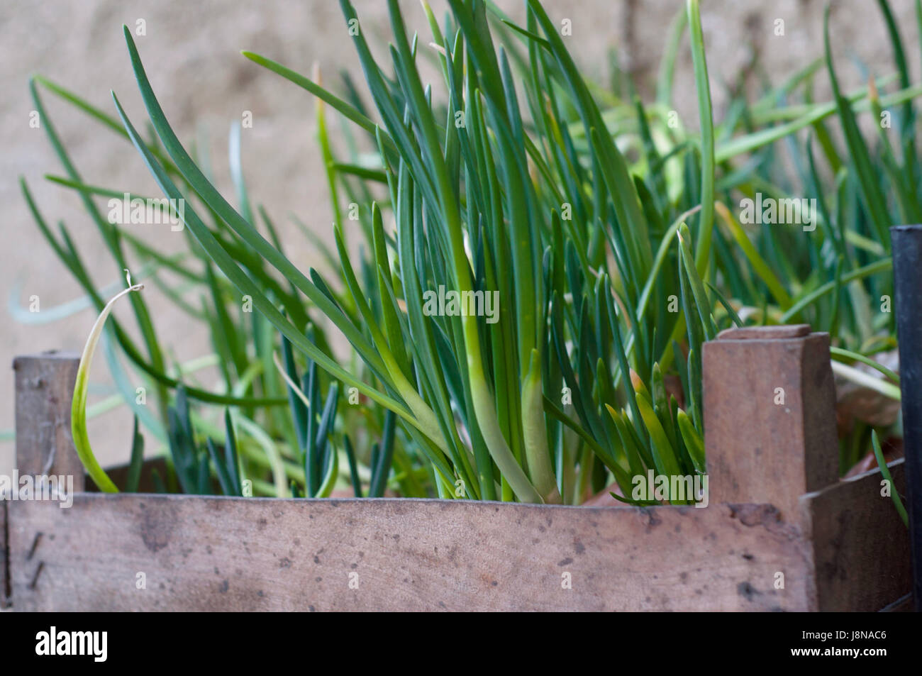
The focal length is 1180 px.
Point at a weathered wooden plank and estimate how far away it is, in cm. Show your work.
Pixel: (402, 555)
Edge pixels: (15, 555), (806, 560)
Size in pixels = √((806 - 15)² + (560 - 555)²) = 791 px
Actual size ≈ 28.1 cm
Depth = focal length · actual size / size in pixels = 1180 · 28.1 / 791 = 41.9 cm
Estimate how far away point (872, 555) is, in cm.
39.2
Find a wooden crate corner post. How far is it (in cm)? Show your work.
Pixel: (40, 441)
Edge pixels: (13, 605), (55, 350)
Size in pixels = √((55 - 13)² + (605 - 350)²) = 258 px
Actual size ≈ 10.7 cm
Depth = focal length · actual size / size in pixels = 1180 · 10.7 / 258 = 48.9 cm
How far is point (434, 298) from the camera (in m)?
0.426
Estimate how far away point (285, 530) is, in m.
0.432
